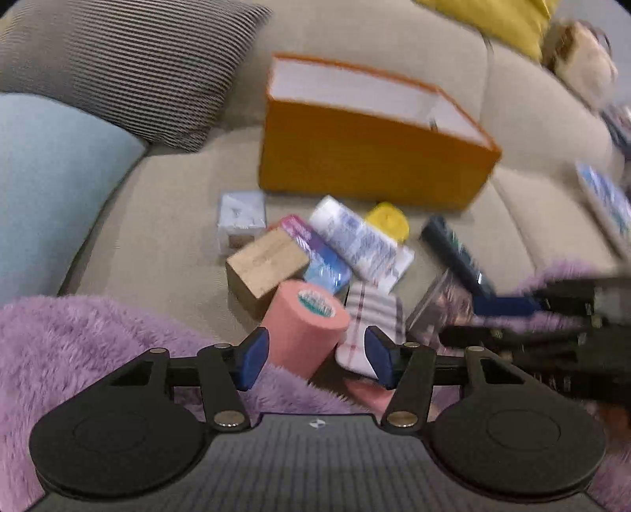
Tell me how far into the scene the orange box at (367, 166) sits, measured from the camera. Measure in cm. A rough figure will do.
31 cm
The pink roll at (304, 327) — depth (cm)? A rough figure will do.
19 cm
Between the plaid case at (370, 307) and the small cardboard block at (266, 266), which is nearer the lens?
the small cardboard block
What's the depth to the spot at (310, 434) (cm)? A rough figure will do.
6 cm
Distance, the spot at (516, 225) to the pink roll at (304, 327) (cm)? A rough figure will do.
43 cm
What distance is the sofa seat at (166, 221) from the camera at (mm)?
282 mm
